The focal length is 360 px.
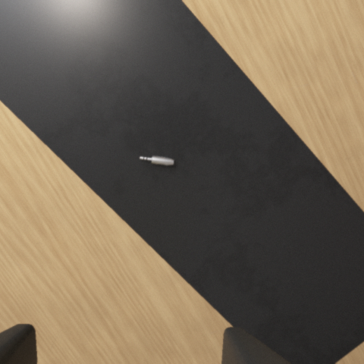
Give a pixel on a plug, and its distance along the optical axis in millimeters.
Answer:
(159,160), 401 millimeters

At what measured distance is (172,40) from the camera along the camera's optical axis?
38.2cm

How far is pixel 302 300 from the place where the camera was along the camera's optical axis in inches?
17.99

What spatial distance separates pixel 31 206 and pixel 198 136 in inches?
8.38

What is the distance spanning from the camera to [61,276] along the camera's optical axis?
43.7cm

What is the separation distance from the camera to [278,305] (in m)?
0.457

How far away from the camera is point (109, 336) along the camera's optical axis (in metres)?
0.457

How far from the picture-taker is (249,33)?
0.385m

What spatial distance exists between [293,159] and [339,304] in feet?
0.659

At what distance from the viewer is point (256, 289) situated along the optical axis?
45.1 cm

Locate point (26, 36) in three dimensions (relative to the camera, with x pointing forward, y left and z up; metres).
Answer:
(0.375, 0.166, 0.156)

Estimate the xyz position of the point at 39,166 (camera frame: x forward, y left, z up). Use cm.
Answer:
(40.6, 16.4, 1.8)

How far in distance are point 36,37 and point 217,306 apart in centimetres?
37.9

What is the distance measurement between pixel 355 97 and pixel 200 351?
366 mm

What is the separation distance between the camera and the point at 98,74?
387 millimetres
